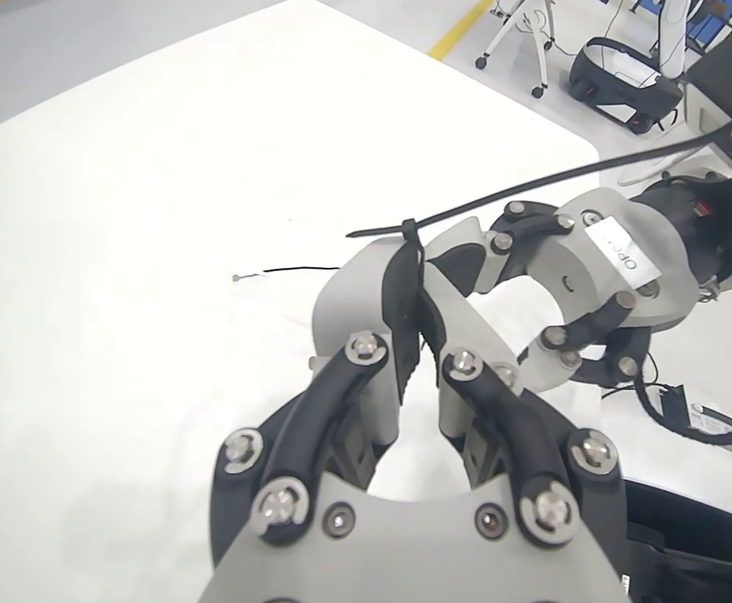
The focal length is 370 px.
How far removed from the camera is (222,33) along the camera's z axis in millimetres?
470

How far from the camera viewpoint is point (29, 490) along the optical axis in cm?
21.4

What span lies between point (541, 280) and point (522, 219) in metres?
0.04

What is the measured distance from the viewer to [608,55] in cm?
186.7

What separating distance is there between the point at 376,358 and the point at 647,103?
9.032 feet

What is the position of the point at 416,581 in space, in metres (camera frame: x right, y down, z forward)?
(0.007, 0.040, 0.054)

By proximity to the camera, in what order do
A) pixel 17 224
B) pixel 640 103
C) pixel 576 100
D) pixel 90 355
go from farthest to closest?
pixel 576 100, pixel 640 103, pixel 17 224, pixel 90 355

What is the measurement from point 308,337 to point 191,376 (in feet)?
0.27

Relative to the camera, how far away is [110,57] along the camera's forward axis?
4.723 ft

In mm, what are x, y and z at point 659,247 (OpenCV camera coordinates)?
(133, -24, 147)

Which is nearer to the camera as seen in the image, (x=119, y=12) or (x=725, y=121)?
(x=725, y=121)

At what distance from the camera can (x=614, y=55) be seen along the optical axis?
186.3 centimetres

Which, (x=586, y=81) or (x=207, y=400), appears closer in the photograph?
(x=207, y=400)

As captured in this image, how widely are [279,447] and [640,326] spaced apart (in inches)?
6.04

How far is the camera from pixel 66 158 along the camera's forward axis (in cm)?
32.0

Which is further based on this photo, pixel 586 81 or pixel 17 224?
pixel 586 81

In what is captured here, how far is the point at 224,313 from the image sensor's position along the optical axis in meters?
0.29

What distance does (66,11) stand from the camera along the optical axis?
1530 millimetres

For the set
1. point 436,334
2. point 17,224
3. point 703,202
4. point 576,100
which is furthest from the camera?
point 576,100

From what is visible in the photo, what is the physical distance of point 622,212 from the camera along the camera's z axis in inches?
6.17

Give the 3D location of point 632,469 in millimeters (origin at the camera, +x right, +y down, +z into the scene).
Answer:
(440, 284, 567)

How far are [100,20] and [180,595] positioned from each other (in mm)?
2218

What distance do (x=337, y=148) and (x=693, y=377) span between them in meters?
1.56
